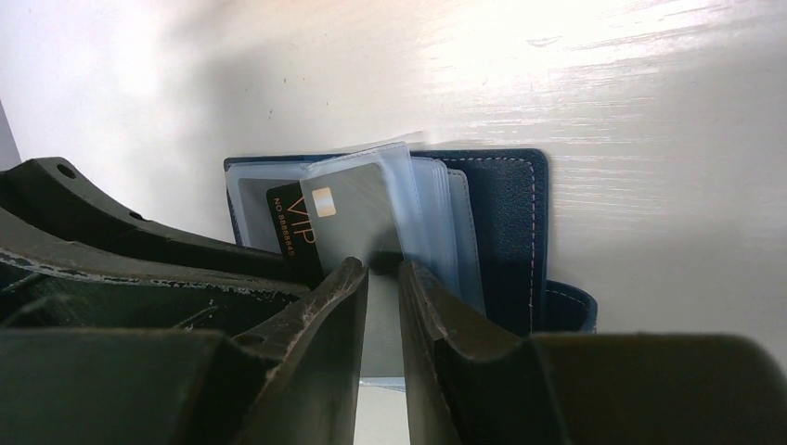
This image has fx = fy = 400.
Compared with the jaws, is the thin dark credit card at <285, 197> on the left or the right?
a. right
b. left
b. left
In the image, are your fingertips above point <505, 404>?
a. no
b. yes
b. yes
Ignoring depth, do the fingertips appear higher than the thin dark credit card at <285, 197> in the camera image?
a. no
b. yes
a. no
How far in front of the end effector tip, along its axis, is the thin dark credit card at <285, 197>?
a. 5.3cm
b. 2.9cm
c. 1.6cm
b. 2.9cm
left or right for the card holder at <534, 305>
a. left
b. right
b. right
